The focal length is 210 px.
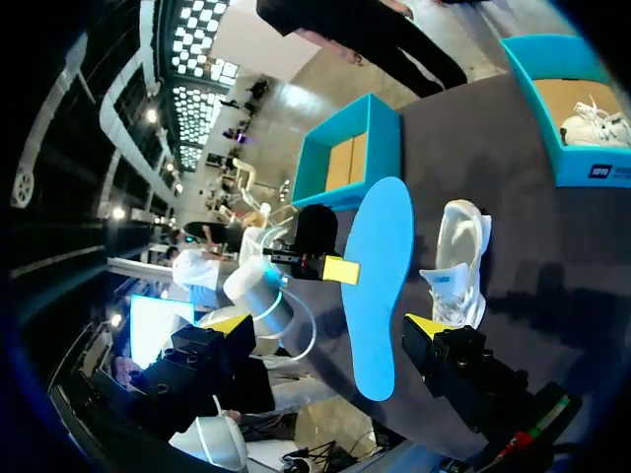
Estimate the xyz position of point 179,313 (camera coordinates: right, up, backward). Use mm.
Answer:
(-1306, -626, -1392)

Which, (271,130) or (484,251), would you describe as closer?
(484,251)

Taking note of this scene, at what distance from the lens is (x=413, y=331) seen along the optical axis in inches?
3.59

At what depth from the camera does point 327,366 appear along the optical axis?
2.139 ft

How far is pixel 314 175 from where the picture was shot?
0.789m

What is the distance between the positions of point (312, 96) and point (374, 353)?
13.635ft

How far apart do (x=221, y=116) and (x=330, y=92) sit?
5106 millimetres

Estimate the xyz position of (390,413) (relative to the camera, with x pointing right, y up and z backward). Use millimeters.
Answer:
(169, -471, -408)

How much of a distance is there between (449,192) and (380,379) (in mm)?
411

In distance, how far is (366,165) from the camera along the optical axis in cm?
44.7

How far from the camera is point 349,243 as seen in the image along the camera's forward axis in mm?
236

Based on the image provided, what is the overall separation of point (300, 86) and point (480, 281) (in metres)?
5.285

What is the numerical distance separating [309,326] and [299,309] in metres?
0.101

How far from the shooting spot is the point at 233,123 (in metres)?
5.835

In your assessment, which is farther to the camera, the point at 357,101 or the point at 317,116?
the point at 317,116

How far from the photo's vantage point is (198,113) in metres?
5.152

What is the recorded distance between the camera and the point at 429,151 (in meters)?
0.462

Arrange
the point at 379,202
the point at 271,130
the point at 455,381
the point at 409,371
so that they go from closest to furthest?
1. the point at 455,381
2. the point at 379,202
3. the point at 409,371
4. the point at 271,130

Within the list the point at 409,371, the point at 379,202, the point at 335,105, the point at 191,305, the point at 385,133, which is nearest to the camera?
the point at 379,202

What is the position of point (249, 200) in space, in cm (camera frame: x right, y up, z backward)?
(-95.7, 50.4, -234.3)

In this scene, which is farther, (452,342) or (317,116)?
(317,116)

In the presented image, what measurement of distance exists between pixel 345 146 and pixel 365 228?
0.647 meters

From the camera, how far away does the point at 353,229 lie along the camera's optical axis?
23.6 centimetres
